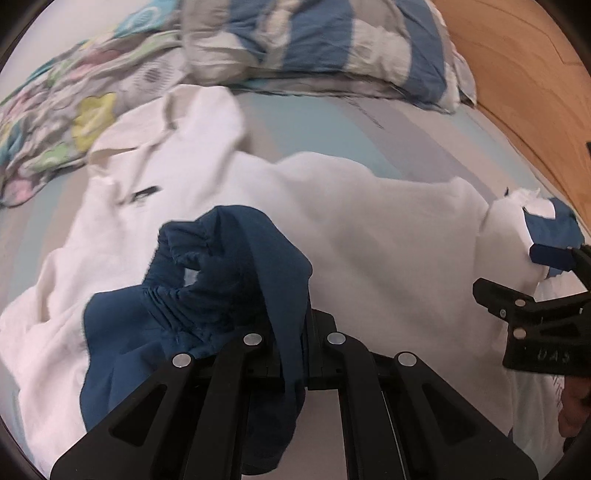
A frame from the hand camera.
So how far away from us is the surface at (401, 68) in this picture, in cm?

Roughly 33.2 centimeters.

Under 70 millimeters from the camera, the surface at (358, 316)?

no

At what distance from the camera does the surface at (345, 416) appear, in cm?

Approximately 5.0 centimeters.

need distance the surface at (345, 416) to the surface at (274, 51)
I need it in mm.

~464 millimeters

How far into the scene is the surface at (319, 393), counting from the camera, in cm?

The depth is 12.2 centimeters.

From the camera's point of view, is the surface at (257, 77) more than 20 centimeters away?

yes

